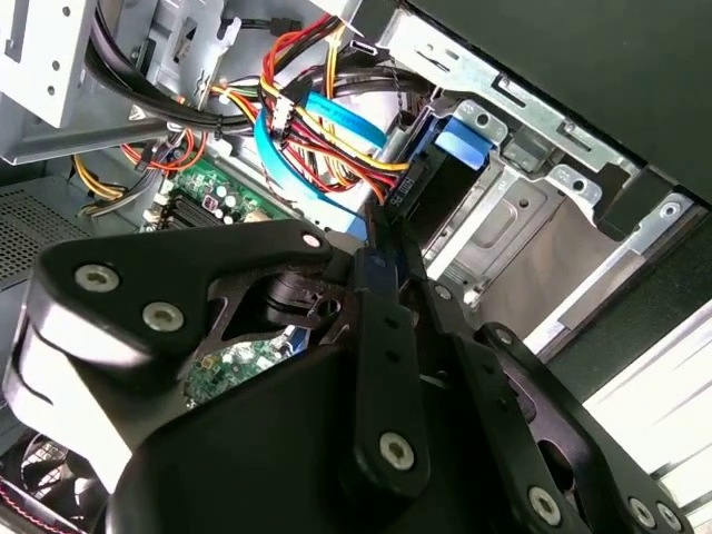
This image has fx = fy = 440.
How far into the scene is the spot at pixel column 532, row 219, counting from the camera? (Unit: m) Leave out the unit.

0.294

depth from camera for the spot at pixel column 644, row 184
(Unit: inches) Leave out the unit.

4.8

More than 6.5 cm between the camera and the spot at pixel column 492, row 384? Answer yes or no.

yes

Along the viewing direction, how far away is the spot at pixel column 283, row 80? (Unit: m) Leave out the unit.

0.297

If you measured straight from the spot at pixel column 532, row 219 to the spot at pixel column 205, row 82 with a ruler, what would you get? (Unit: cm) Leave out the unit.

22.3

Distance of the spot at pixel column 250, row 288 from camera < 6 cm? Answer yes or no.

no

